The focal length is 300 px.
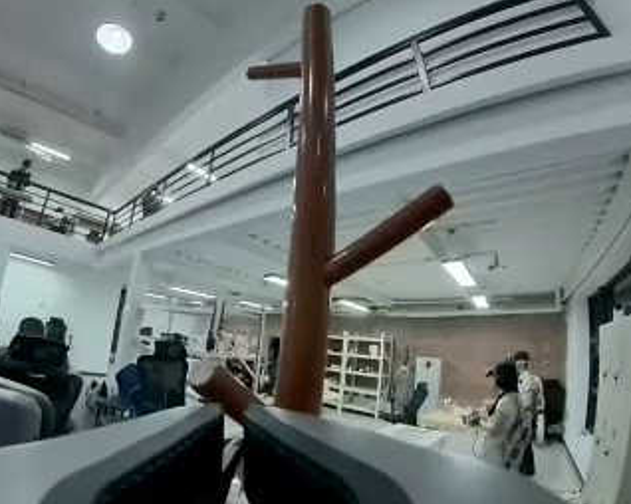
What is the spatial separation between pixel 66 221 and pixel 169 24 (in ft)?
14.174

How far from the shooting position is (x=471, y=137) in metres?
1.675

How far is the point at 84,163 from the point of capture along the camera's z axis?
543.0cm

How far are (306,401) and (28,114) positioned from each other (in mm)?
7311

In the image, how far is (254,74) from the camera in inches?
12.93

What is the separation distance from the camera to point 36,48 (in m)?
2.953

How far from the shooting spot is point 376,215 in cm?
301.8

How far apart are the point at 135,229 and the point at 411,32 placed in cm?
432.7

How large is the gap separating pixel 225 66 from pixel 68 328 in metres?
5.908

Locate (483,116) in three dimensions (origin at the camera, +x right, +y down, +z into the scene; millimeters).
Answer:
(1006, -784, 1650)

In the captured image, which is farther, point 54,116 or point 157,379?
point 54,116

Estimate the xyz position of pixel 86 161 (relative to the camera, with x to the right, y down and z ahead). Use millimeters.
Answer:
(-5088, -2148, 5400)

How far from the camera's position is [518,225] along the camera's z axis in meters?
3.007

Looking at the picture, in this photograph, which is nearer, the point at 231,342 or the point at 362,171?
the point at 362,171

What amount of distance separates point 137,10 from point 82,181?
14.055 ft

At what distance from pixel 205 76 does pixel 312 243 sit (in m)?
4.939

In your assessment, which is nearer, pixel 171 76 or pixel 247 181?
pixel 247 181

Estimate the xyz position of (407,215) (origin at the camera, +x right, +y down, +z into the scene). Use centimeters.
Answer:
(6.1, -2.4, 19.8)

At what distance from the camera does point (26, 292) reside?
4306 mm

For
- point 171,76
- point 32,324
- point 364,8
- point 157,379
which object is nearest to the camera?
point 32,324

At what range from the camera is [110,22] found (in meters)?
2.826

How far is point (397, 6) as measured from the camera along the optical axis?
8.517 feet

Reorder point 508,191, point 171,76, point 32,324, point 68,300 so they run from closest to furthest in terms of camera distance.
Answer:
1. point 32,324
2. point 508,191
3. point 171,76
4. point 68,300
